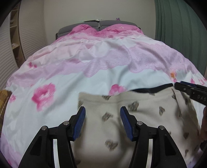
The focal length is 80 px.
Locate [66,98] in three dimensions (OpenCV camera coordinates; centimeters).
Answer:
(-8.0, 2.3, 16.3)

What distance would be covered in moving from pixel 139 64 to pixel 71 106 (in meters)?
0.230

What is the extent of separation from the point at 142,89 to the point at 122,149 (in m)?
0.118

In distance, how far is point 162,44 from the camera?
0.236 metres

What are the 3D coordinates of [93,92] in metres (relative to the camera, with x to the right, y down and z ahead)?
(-0.022, 0.011, 0.182)

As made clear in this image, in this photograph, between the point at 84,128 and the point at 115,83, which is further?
the point at 115,83

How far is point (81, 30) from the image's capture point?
875 millimetres

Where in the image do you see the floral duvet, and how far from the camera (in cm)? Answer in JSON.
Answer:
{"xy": [64, 83], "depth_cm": 17.7}

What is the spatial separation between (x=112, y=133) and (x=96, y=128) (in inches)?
1.18

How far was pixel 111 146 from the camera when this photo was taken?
0.101m

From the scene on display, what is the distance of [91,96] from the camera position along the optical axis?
6.36 inches

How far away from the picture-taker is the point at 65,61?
0.287 meters

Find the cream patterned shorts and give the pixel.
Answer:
[135,116]

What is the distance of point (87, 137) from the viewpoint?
0.111 meters

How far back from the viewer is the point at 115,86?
17.6 centimetres

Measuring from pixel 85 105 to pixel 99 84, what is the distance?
6.7cm

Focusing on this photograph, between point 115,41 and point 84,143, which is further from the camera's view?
point 115,41

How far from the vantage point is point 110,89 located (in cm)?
17.6

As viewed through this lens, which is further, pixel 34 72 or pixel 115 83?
pixel 34 72
